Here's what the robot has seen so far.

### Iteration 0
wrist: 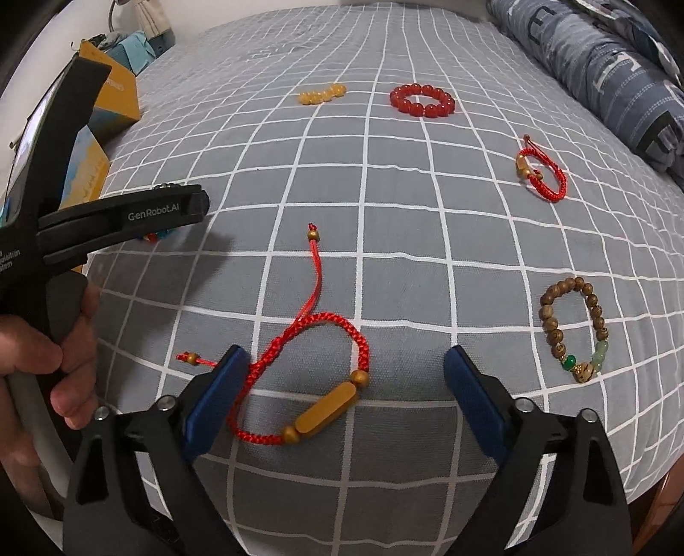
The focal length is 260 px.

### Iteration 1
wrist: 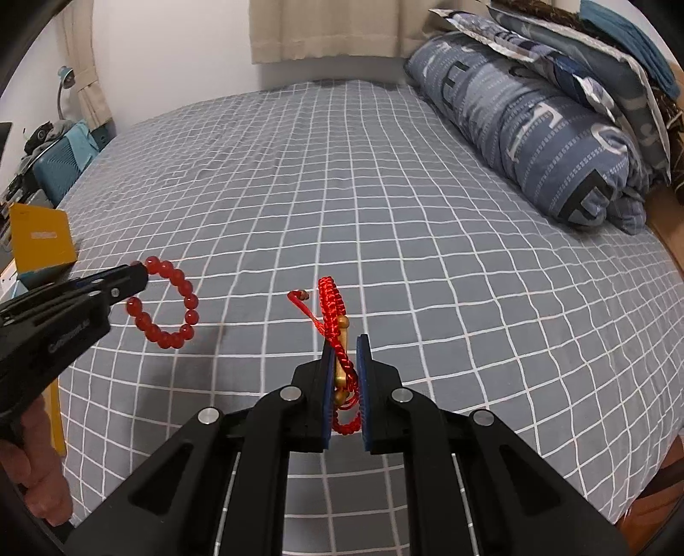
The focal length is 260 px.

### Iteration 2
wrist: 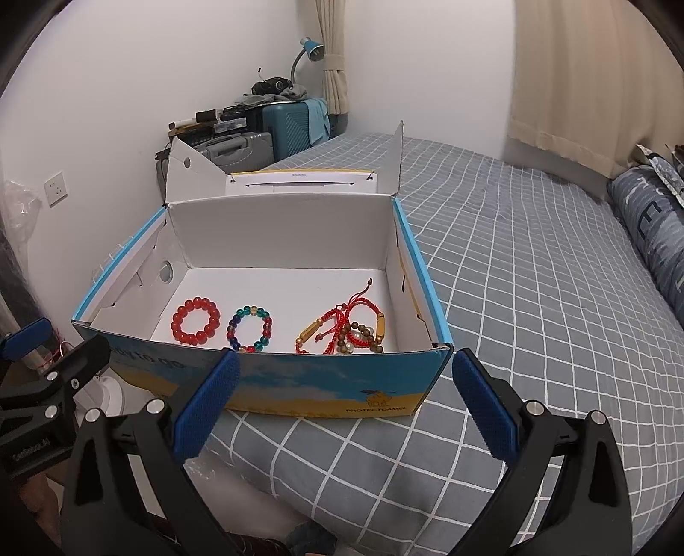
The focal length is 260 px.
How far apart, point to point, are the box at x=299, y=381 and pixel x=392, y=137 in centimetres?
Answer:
~128.3cm.
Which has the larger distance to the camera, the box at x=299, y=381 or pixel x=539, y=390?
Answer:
Pixel x=539, y=390.
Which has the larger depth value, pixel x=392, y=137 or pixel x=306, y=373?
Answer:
Pixel x=392, y=137.
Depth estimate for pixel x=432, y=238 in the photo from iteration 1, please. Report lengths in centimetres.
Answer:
~33.4cm.
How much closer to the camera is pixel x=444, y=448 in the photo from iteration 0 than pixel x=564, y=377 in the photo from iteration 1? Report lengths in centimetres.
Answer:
10.4cm.
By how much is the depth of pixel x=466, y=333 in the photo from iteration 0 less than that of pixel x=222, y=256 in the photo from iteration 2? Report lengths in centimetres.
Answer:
25.8cm.
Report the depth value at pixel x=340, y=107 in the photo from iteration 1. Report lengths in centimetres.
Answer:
~70.7cm.
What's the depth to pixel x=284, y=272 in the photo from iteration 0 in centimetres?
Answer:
~13.6cm.
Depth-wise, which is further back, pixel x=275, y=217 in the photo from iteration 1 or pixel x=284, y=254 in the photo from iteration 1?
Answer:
Pixel x=275, y=217 in the photo from iteration 1.
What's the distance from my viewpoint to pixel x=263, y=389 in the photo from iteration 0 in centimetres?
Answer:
~10.6cm.
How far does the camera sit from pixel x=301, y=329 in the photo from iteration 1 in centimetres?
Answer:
~25.1cm.
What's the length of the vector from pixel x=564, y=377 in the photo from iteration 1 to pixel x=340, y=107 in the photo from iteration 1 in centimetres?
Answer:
~86.1cm.
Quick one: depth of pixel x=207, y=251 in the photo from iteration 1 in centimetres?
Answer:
~32.9cm.
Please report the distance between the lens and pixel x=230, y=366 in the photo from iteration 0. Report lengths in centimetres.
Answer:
~9.3cm.
